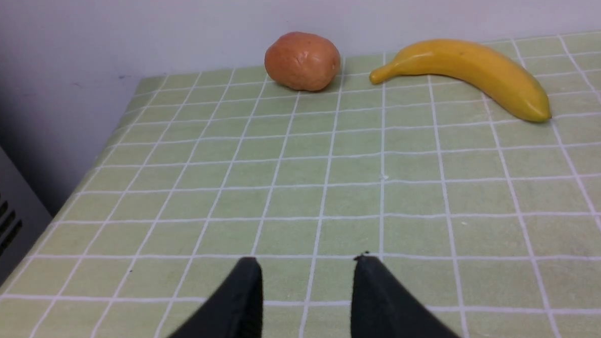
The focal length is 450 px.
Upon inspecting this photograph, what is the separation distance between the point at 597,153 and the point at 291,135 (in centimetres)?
24.7

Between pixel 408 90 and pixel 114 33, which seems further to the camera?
pixel 114 33

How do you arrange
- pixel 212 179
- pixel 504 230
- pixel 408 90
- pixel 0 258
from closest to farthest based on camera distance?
pixel 504 230 < pixel 212 179 < pixel 408 90 < pixel 0 258

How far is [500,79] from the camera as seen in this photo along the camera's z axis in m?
0.40

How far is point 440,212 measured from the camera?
323mm

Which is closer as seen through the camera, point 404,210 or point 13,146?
point 404,210

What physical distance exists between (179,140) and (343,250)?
0.745 ft

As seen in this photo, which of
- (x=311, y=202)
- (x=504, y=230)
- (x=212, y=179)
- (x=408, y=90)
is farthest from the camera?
(x=408, y=90)

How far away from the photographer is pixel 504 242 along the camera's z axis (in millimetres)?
294

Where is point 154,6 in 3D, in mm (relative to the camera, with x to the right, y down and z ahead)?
(-166, -185, 520)

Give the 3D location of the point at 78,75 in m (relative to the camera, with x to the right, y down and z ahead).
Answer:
(-0.285, -0.120, 0.587)

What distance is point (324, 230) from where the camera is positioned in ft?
1.08

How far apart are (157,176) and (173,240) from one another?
90 millimetres

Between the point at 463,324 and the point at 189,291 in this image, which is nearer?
the point at 463,324

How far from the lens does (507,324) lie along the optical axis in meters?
0.25

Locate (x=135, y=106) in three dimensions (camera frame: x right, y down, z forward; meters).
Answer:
(-0.191, -0.072, 0.529)

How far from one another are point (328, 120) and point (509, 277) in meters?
0.22

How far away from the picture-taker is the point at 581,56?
1.491 ft

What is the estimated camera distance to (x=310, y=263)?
0.31 m

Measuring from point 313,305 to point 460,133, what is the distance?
0.20 metres

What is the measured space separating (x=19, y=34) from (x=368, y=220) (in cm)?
49.2

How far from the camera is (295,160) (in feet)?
1.32

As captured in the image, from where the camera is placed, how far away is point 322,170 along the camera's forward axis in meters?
0.38
